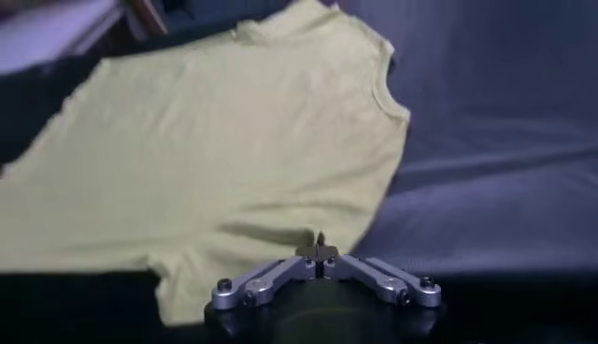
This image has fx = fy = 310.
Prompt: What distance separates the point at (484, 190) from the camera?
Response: 30.1 cm.

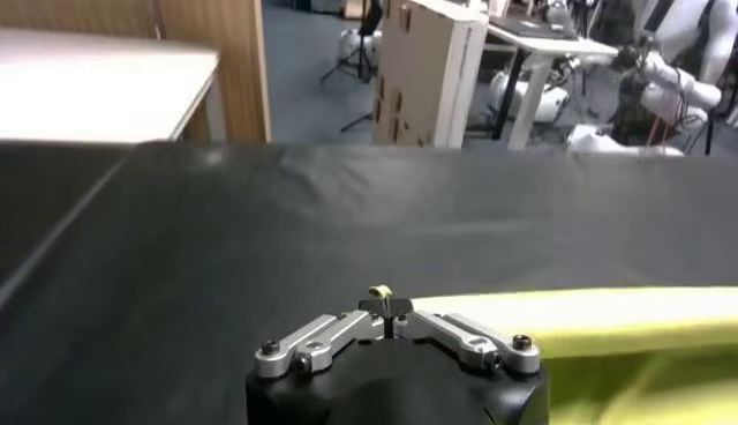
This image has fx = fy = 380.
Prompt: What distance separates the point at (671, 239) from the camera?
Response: 47.2 cm.

